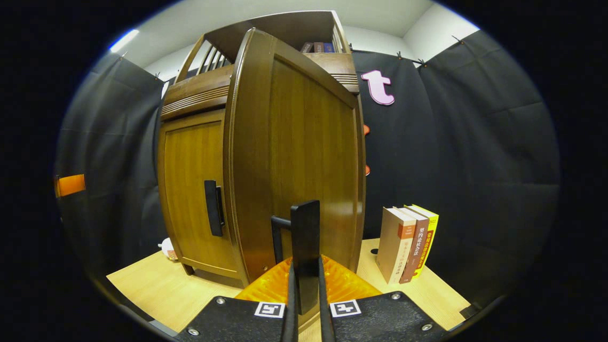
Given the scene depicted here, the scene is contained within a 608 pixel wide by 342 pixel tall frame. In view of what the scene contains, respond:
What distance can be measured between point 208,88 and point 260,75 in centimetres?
35.9

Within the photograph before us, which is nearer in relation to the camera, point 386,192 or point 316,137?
point 316,137

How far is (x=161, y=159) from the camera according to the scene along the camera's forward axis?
1.249 ft

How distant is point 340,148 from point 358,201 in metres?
0.154

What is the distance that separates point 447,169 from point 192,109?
4.295 feet

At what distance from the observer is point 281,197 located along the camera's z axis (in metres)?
0.177

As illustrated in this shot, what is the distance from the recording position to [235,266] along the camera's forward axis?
16.27 inches

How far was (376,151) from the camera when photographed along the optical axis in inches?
37.23

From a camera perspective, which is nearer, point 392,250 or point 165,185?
point 165,185

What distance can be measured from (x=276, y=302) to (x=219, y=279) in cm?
65.3

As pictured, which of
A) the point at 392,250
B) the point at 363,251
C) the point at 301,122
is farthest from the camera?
the point at 363,251

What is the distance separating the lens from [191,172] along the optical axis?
0.397 metres

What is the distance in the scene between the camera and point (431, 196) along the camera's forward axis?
0.878 m

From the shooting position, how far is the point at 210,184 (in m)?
0.362

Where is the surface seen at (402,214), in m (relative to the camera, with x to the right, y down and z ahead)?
(0.329, 0.162, 0.485)

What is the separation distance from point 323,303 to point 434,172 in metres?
1.165

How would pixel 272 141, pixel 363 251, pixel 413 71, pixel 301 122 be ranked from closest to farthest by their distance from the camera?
1. pixel 272 141
2. pixel 301 122
3. pixel 363 251
4. pixel 413 71

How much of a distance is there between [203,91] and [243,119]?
0.395 metres

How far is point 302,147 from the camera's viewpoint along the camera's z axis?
0.690 feet

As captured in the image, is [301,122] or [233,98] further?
[301,122]

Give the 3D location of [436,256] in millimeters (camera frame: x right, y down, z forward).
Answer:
(905, 651, 761)

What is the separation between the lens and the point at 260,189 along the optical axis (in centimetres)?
15.9

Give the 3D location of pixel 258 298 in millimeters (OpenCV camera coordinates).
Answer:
(-27, 85, 71)
